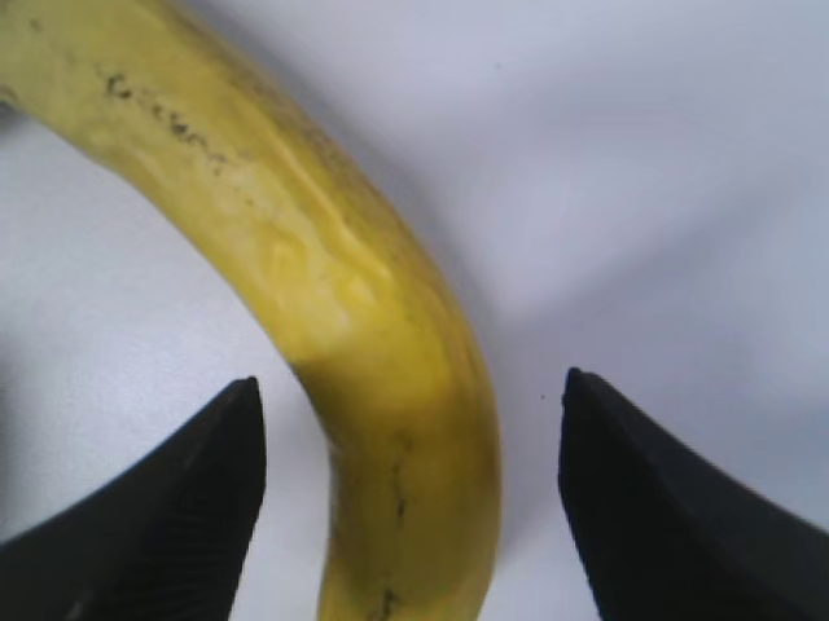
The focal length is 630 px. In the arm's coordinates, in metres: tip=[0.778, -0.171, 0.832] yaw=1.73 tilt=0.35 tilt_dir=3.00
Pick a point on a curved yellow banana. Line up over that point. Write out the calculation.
Curved yellow banana: at (351, 312)
Where the gripper would land: (411, 420)
Error right in the picture ≈ -0.011 m
Error up in the picture ≈ 0.022 m
Picture right, in the arm's axes = (cos(yaw), sin(yaw)) = (cos(1.73), sin(1.73)) = (-0.159, 0.987)
Picture up, in the arm's axes = (-sin(yaw), cos(yaw)) = (-0.987, -0.159)
Move = error right * picture right + error up * picture up = -0.011 * (-0.159, 0.987) + 0.022 * (-0.987, -0.159) = (-0.020, -0.014) m
Goal = tip + move = (0.778, -0.171) + (-0.020, -0.014) = (0.758, -0.185) m
Length of the move = sqrt((-0.020)^2 + (-0.014)^2) = 0.024 m
Lined up already (within 0.02 m)? 0.024 >= 0.02, so no
